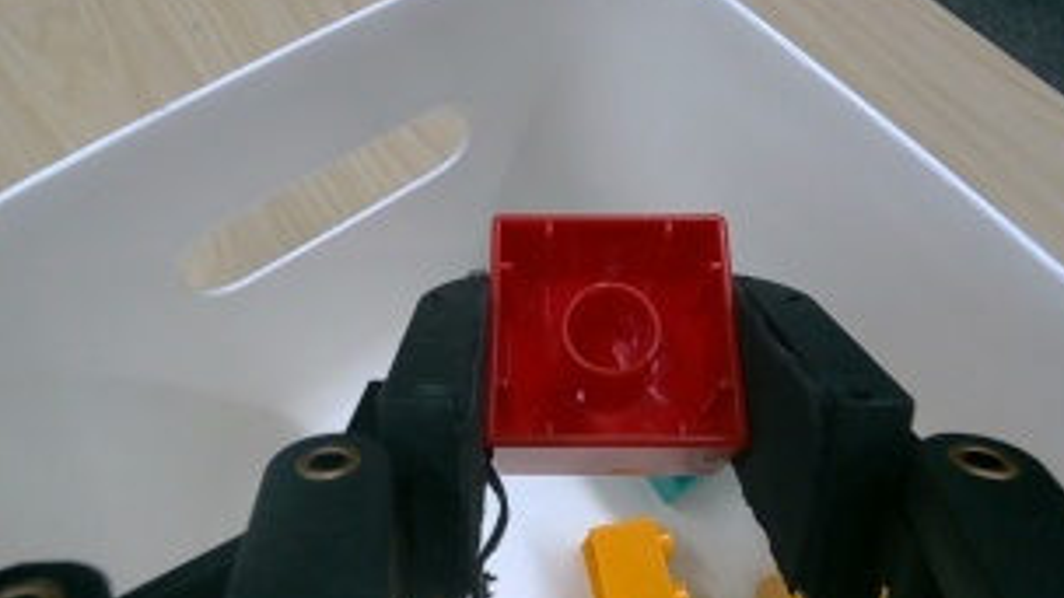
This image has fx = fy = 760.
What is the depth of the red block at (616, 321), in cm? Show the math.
Physical size ≈ 3.3 cm
Opposite edges: (616, 218), (616, 470)
Size in pixels = 470 - 218 = 252 px
Distance = focal length · physical size / size in pixels = 760 · 3.3 / 252 = 10.0 cm
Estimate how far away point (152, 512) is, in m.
0.192
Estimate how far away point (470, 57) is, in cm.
18.7
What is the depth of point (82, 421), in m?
0.174
